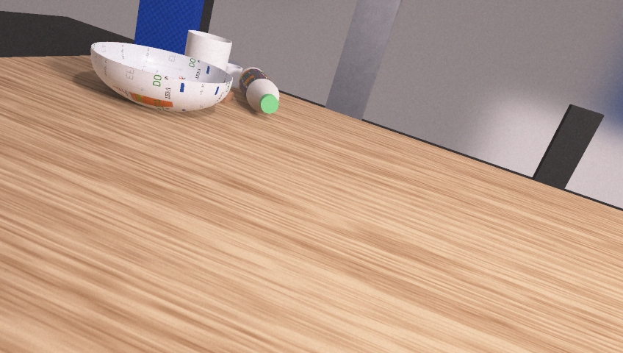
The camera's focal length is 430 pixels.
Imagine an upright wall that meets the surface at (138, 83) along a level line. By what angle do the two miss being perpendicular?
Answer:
About 76 degrees.
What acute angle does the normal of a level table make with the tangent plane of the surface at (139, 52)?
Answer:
About 7 degrees.
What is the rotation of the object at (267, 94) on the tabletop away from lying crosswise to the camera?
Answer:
About 72 degrees.
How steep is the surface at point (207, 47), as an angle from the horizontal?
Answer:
About 89 degrees.
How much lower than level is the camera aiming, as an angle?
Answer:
About 20 degrees.
